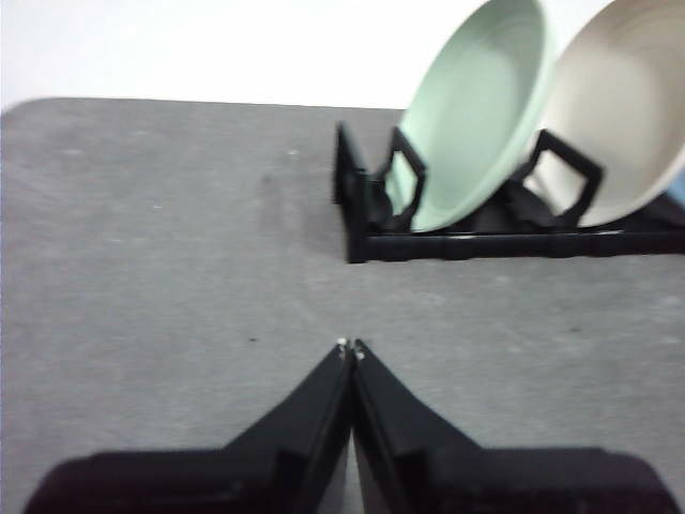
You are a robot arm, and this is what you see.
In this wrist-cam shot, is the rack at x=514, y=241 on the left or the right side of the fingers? right
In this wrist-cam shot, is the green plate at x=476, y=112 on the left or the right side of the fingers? right
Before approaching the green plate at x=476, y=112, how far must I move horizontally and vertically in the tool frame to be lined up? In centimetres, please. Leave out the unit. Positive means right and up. 10.4, 4.3
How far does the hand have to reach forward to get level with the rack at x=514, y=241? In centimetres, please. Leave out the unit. 27.2
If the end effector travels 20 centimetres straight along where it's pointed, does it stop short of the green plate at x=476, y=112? yes
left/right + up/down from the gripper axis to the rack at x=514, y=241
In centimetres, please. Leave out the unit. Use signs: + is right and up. 13.7, -5.8
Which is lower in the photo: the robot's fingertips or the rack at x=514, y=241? the robot's fingertips
